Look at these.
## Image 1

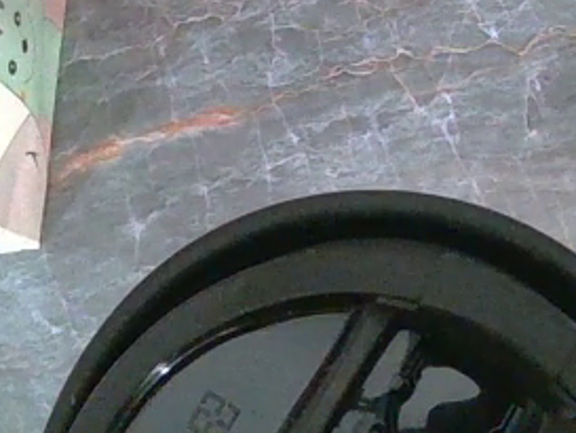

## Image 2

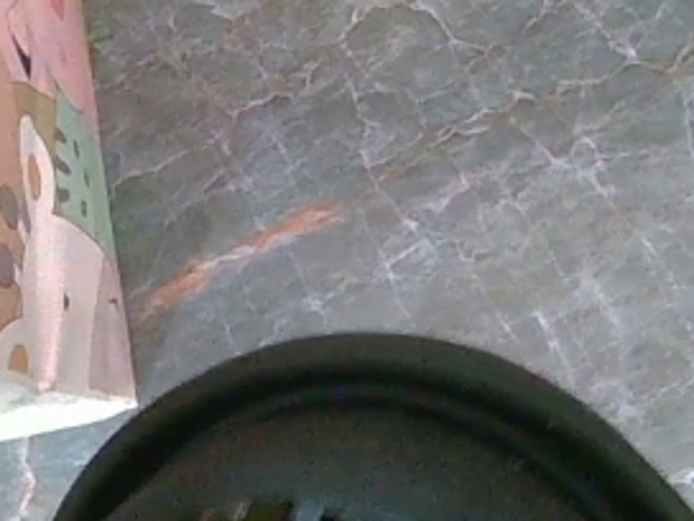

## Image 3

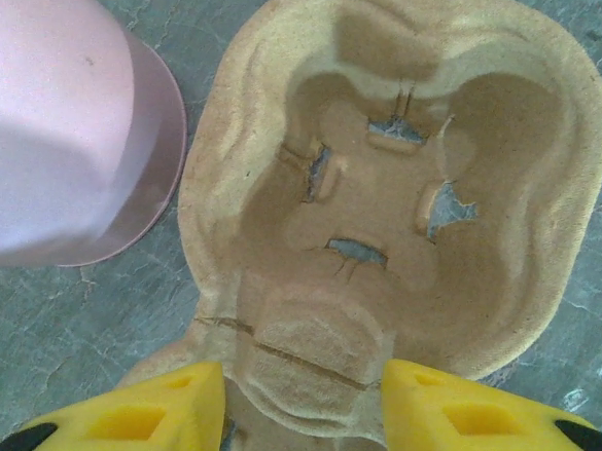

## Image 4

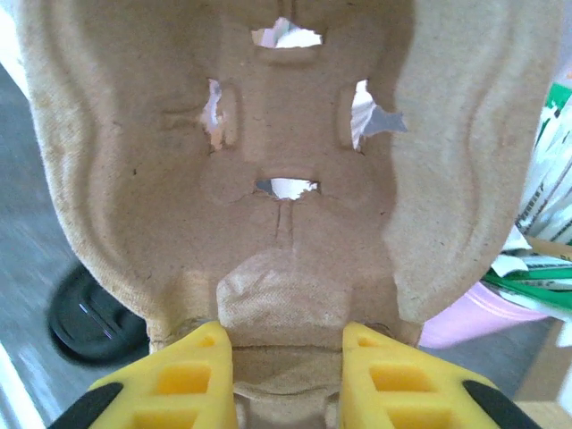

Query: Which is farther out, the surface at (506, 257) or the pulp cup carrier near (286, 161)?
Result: surface at (506, 257)
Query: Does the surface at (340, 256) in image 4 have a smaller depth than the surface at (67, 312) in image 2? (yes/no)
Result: yes
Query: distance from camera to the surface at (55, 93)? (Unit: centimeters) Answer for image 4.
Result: 7.2
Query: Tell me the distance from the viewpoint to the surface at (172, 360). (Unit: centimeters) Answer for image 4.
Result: 7.2
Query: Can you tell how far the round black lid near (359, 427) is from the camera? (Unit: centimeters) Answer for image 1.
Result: 8.6
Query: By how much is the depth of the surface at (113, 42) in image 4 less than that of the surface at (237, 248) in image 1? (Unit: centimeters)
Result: 2.3
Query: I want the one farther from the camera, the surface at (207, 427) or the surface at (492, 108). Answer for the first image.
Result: surface at (492, 108)
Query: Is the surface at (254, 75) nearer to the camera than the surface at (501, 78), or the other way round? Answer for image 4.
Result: surface at (501, 78)
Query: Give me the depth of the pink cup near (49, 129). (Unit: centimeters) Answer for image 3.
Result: 10.0
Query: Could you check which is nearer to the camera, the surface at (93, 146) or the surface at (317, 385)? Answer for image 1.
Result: surface at (317, 385)
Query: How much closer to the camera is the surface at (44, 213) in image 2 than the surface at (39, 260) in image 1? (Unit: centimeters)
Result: 4.6
